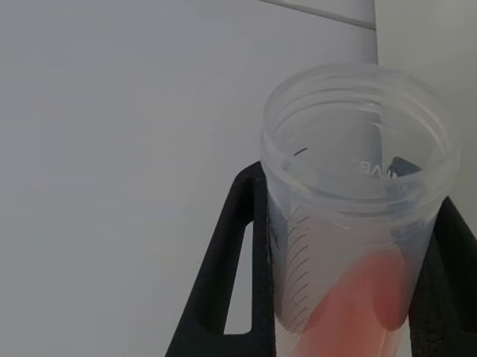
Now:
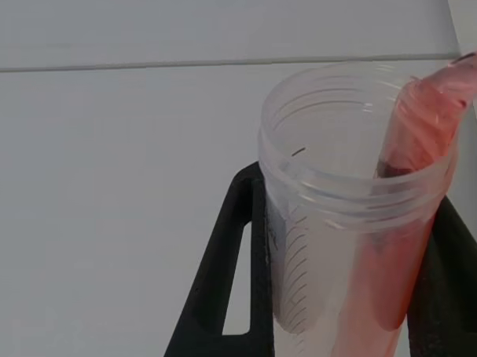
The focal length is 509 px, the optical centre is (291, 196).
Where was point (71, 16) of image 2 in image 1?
out of view
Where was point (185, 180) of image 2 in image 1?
[77, 88]
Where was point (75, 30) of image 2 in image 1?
out of view
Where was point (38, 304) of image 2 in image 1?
out of view
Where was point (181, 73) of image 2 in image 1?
out of view
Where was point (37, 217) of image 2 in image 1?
out of view
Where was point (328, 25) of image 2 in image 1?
out of view
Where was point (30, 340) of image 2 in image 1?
out of view
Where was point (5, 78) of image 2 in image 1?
out of view
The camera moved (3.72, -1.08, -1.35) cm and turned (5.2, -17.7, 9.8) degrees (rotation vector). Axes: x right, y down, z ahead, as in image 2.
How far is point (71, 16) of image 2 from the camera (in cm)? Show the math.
Match in image 1: out of view, so can't triangulate
Depth by eye ≈ 39.8 cm
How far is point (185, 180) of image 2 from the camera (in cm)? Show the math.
Match in image 1: (77, 88)
Lens distortion: small
With the camera's turn undone = (77, 88) rotated by (-5.2, 17.7, -9.8) degrees = (237, 164)
Shift in x = 237 - 185 = 52 px
Pixels from centre = 237 - 291 = -54 px
Depth = (focal length * move right - pixels from centre * move ahead) / shift = (509 * 3.72 - (-54) * (-1.35)) / 52 = (1893.48 - 72.9) / 52 = 1820.58 / 52 = 35.0 cm
